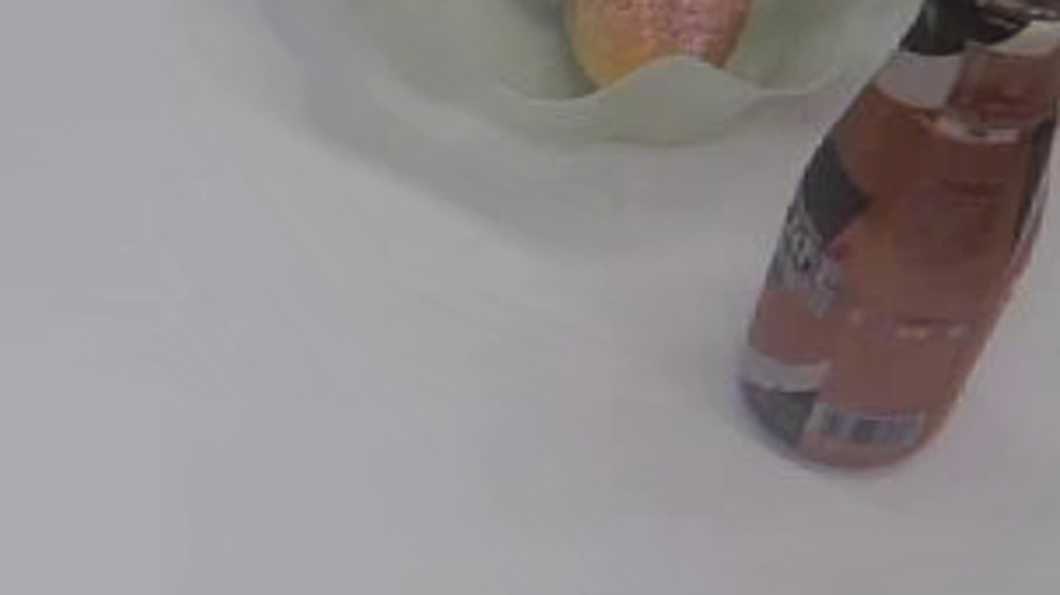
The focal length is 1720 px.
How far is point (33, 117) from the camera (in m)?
0.518
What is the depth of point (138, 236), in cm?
49.2
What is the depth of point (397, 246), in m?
0.498
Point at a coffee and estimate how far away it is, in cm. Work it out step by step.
Location: (918, 201)
Edges: (855, 102), (1045, 193)
Span in the image = sqrt((1045 - 855)^2 + (193 - 102)^2) = 211 px
Real span ≈ 4.7 cm
Distance from the camera = focal length * real span / span in the image = 1720 * 4.7 / 211 = 38.3 cm
